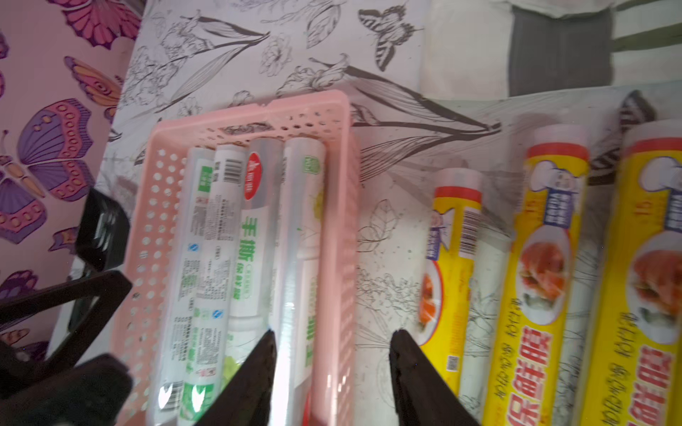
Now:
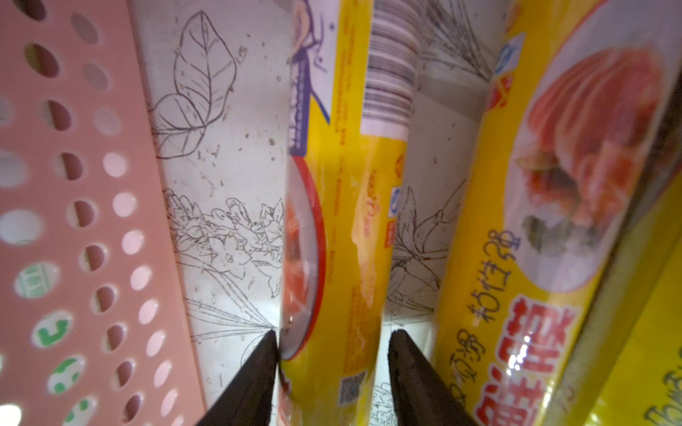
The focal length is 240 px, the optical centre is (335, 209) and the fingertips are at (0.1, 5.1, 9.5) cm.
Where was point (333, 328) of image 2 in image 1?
[445, 330]
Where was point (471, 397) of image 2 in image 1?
[510, 376]
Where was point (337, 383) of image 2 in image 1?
[446, 357]
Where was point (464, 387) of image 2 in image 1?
[506, 371]
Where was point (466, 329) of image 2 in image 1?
[505, 342]
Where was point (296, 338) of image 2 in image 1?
[428, 333]
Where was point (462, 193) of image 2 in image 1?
[501, 284]
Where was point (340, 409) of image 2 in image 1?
[447, 372]
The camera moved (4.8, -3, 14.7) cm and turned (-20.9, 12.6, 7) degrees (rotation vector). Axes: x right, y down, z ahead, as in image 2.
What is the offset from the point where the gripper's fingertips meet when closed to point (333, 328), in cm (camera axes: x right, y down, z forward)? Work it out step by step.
Same point in image 1: (445, 330)
Lens distortion: small
With the camera's turn undone = (445, 330) rotated by (20.9, -12.6, -7) degrees = (386, 220)
Shift in y = 220 - 328 = -108 px
Pixels from centre = 220 - 209 = 11 px
Depth = (focal length * move down - pixels from centre * move ahead) / shift = (240 * (-3) - 11 * 14.7) / (-108) = (-720 - 161.7) / (-108) = -881.7 / (-108) = 8.2 cm
Right of the camera ~ 0.0 cm
Down from the camera ~ 3.8 cm
Offset = (right, down, depth) - fingertips = (0.0, 3.8, 8.2) - (0.1, 5.1, 9.5) = (-0.1, -1.3, -1.3) cm
If I closed now, would that point be between the fingertips? maybe
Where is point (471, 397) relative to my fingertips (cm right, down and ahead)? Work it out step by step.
Same point in image 1: (510, 376)
Lens distortion: small
With the camera's turn undone = (510, 376) rotated by (20.9, -12.6, -7) degrees = (432, 244)
Shift in y = 244 - 397 = -153 px
Pixels from centre = 244 - 209 = 35 px
Depth = (focal length * move down - pixels from centre * move ahead) / shift = (240 * (-3) - 35 * 14.7) / (-153) = (-720 - 514.5) / (-153) = -1234.5 / (-153) = 8.1 cm
Right of the camera ~ 4.6 cm
Down from the camera ~ 5.9 cm
Offset = (right, down, depth) - fingertips = (4.6, 5.9, 8.1) - (0.1, 5.1, 9.5) = (4.5, 0.8, -1.4) cm
If I closed now, would that point be between the fingertips? maybe
